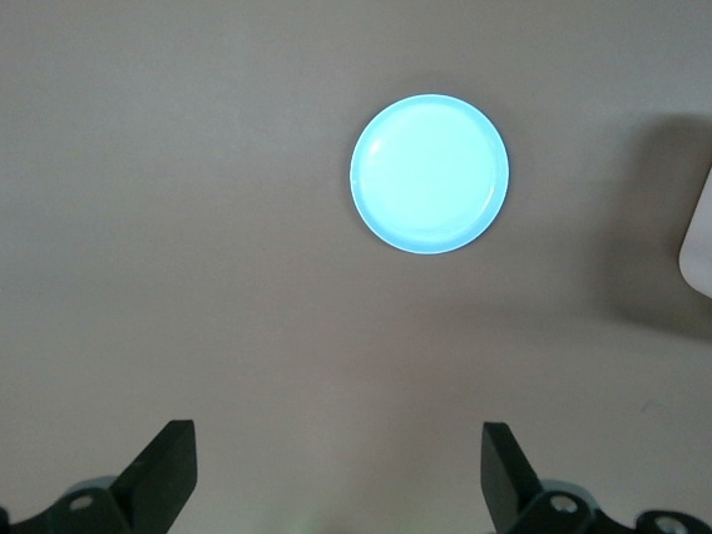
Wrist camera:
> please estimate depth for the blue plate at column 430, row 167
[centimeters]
59
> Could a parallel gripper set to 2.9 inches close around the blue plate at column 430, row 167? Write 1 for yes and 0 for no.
0
